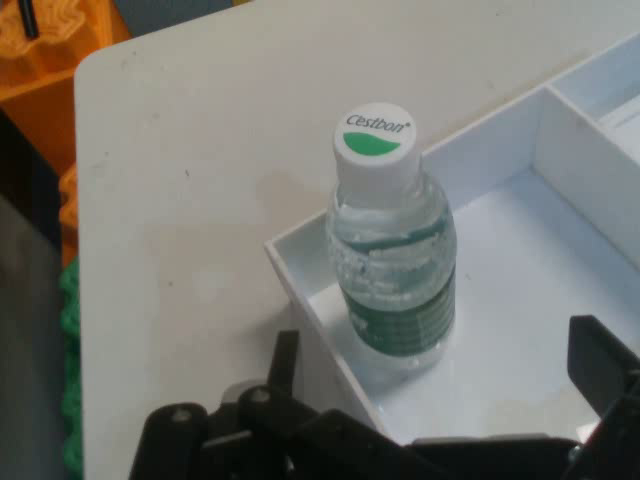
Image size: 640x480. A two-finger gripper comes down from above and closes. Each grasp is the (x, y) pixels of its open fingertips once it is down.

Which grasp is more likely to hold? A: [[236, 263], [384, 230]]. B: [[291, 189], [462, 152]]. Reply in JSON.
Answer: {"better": "B", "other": "finger_hits_object"}

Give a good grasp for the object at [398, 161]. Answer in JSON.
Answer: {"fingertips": [[316, 199], [445, 183]]}

